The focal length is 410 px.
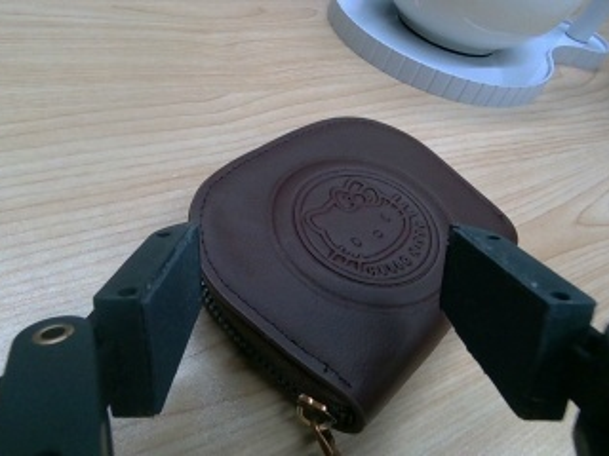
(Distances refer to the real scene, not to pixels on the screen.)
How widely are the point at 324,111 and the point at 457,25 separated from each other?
0.110 m

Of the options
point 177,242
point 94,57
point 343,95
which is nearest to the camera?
point 177,242

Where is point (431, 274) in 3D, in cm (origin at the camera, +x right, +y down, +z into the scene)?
(3.9, 1.5, 13.1)

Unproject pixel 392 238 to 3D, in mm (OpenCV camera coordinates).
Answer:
(29, 3, 136)

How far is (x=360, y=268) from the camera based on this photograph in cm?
12.6

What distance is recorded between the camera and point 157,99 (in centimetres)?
19.3

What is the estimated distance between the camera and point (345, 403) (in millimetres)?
103

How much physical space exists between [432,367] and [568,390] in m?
0.070

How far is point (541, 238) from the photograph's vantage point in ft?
0.655

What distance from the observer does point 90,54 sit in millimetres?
202

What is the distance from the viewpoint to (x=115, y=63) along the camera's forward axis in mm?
202

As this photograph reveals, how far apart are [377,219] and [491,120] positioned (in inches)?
6.56

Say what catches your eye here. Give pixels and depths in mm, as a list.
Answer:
- brown leather pouch [347,276]: 123 mm

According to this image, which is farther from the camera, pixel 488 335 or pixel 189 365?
pixel 189 365

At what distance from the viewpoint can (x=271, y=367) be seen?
11.3cm

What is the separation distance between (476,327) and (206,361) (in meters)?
0.076

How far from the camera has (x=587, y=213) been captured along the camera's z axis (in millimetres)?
223

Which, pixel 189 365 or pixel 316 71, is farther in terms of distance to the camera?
pixel 316 71
